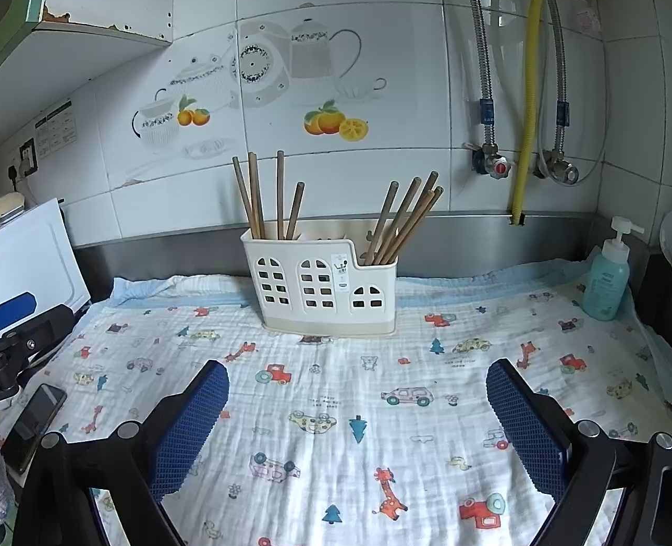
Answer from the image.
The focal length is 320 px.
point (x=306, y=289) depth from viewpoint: 40cm
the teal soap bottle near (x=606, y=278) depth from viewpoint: 35cm
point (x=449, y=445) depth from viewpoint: 26cm
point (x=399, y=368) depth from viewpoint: 36cm
